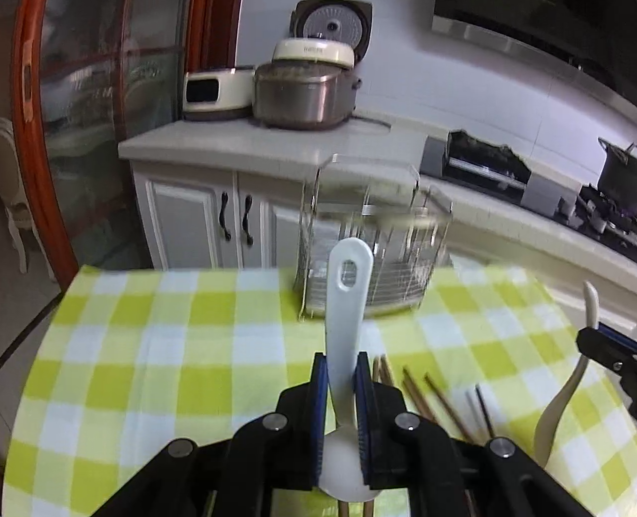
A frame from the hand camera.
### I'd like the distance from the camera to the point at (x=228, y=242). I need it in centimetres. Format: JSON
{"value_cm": 76.0}

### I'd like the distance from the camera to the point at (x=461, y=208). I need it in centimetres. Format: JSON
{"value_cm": 48.6}

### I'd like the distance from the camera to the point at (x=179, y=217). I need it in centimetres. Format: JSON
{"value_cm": 77.8}

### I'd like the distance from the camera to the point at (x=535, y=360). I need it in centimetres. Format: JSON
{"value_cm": 32.7}

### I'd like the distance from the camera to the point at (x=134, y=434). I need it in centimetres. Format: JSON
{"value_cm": 21.9}

